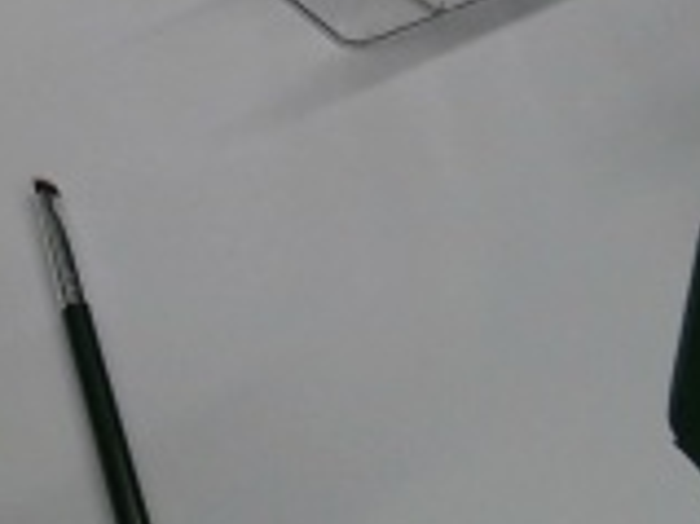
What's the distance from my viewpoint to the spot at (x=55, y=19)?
0.321 m.
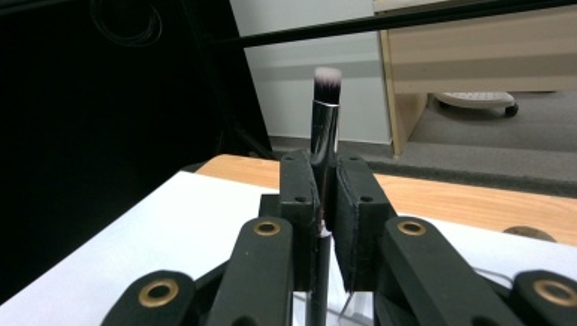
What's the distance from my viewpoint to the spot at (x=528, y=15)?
1.024 m.
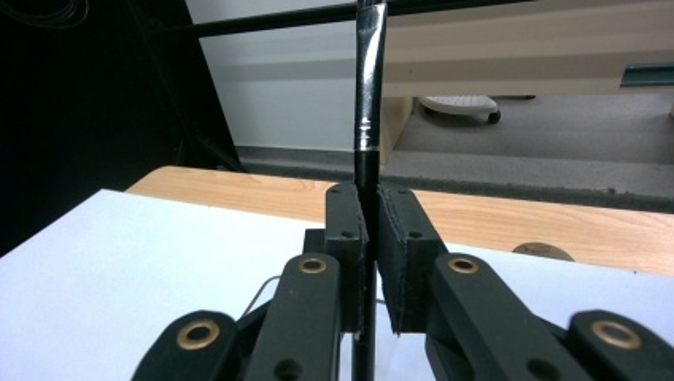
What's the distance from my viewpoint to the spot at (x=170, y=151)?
1.503 m.
